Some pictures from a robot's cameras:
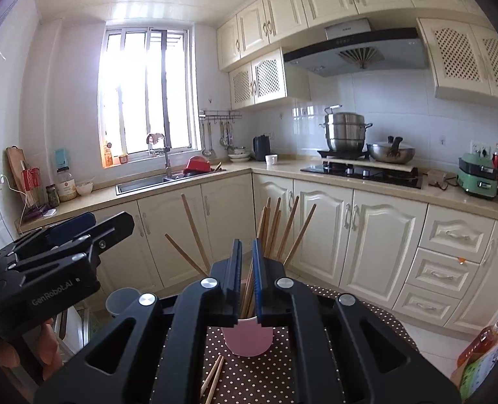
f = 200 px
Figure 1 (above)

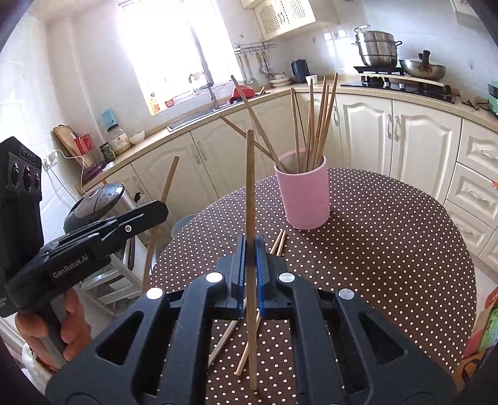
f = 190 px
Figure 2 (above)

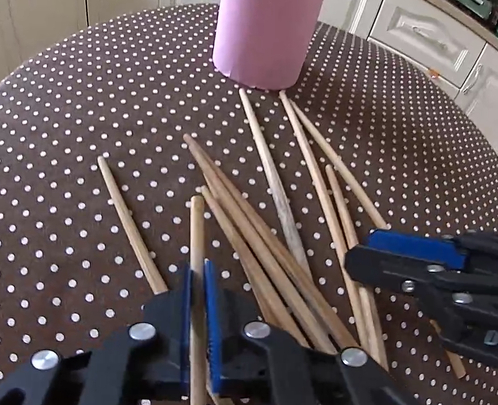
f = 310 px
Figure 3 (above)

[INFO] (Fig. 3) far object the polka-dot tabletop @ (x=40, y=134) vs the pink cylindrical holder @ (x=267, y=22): The pink cylindrical holder
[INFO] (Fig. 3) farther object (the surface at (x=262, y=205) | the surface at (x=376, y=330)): The surface at (x=262, y=205)
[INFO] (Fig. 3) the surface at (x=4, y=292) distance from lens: 0.11m
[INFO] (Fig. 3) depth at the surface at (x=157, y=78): 0.22m
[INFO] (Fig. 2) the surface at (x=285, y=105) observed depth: 1.34m
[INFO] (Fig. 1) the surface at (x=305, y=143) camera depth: 1.73m
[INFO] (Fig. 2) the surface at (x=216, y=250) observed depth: 0.33m
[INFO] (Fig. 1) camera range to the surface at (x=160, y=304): 0.07m
